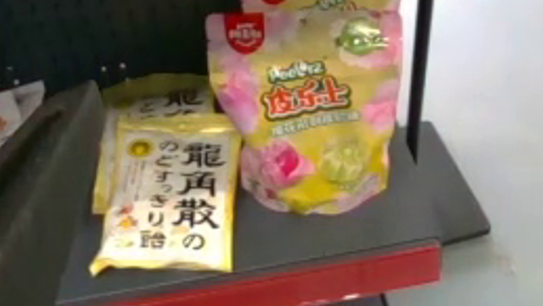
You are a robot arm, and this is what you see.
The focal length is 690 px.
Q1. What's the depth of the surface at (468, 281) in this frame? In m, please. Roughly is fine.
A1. 1.23

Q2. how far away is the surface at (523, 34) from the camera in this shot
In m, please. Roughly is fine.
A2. 1.67

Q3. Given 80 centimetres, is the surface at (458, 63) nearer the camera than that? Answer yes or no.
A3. no

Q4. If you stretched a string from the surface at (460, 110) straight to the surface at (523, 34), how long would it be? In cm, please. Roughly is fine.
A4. 33

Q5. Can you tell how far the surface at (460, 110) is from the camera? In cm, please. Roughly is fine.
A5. 151

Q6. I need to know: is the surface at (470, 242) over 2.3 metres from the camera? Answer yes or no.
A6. no

